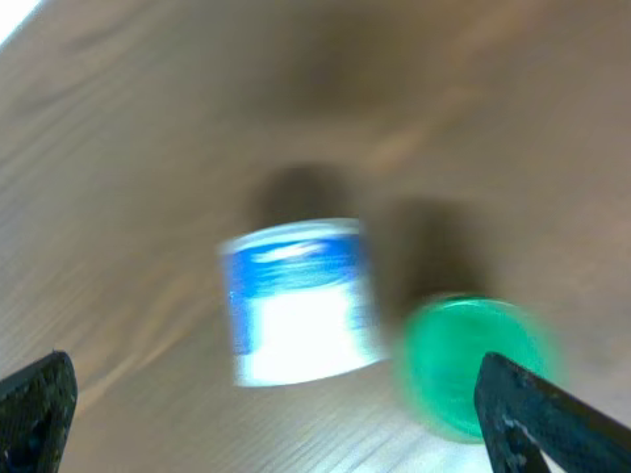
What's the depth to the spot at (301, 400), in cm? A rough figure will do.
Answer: ~30 cm
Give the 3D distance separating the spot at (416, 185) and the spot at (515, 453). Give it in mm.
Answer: ~233 mm
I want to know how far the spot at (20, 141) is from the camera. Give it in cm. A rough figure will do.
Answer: ~38 cm
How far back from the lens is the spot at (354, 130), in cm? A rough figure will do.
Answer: ~32 cm
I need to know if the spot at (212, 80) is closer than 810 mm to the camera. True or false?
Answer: true
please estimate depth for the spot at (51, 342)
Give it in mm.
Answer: ~349 mm
